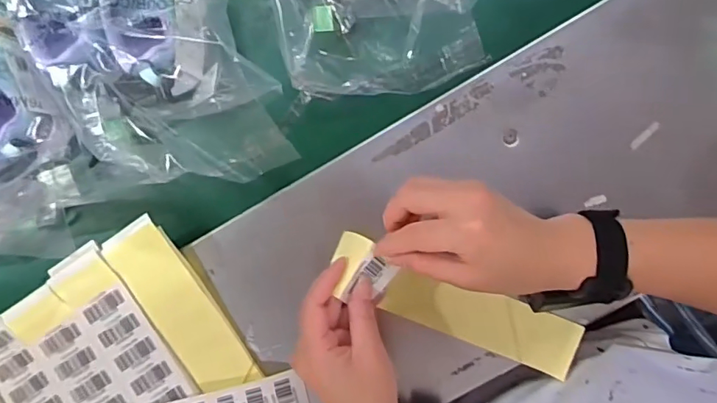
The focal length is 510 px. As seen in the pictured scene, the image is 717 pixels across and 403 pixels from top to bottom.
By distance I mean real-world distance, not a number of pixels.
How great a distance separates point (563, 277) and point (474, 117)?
0.163 meters

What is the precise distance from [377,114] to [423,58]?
0.280 feet

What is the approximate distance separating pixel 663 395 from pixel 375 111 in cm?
32.3

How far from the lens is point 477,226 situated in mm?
332

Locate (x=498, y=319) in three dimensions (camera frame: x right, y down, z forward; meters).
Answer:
(0.124, 0.105, 0.448)

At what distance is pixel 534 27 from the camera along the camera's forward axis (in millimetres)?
466

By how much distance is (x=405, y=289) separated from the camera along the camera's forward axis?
0.448 m

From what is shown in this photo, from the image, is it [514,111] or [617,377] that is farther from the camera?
[514,111]

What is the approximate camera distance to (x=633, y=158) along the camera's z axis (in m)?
0.453

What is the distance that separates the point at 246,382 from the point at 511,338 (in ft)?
0.779

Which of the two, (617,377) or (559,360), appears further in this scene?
(559,360)

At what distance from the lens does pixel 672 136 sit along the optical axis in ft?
1.489

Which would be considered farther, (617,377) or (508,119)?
(508,119)

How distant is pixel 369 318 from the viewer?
0.386 meters

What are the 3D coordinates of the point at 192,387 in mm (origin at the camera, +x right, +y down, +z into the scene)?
(-146, 164, 446)

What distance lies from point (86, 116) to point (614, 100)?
0.451 m

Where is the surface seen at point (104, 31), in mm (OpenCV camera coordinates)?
(-216, -144, 430)

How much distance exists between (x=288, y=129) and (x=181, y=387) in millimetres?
252

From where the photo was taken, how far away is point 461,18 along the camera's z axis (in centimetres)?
40.6

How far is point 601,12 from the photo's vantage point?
44.2 cm

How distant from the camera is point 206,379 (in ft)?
1.473
